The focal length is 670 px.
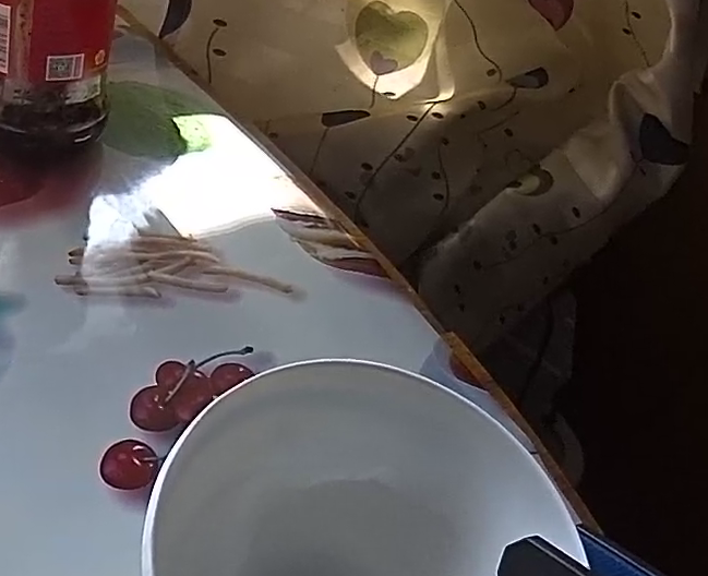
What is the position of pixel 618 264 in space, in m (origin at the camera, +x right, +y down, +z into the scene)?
(0.342, -0.046, 0.823)

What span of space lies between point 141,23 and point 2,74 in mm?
230

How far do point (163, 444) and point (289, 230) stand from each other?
0.135 m

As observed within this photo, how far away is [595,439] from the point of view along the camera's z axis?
0.839 m

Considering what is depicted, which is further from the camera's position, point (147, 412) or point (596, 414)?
point (596, 414)

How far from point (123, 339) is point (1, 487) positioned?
0.073 m

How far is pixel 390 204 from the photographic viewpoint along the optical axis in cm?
48.1

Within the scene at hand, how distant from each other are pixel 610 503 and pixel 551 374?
30.2 centimetres

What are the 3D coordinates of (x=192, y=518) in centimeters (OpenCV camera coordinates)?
(-3.2, 4.7, 12.8)

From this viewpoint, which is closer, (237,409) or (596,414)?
(237,409)

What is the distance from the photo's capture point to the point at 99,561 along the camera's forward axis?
0.164 metres

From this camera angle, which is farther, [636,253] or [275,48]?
[636,253]

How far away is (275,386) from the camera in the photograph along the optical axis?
5.93 inches

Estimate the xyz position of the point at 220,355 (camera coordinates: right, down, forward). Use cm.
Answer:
(-4.8, 2.4, 23.8)

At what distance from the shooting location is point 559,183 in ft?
1.593

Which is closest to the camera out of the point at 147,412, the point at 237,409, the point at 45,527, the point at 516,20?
the point at 237,409

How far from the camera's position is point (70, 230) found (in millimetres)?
260

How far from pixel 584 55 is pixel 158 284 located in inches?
16.86

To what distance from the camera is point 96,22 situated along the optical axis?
0.869 feet

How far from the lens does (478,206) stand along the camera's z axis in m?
0.504

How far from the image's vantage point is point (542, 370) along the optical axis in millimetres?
652

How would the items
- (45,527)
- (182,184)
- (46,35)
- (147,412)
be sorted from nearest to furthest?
(45,527)
(147,412)
(46,35)
(182,184)

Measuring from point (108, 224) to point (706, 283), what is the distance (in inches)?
29.55
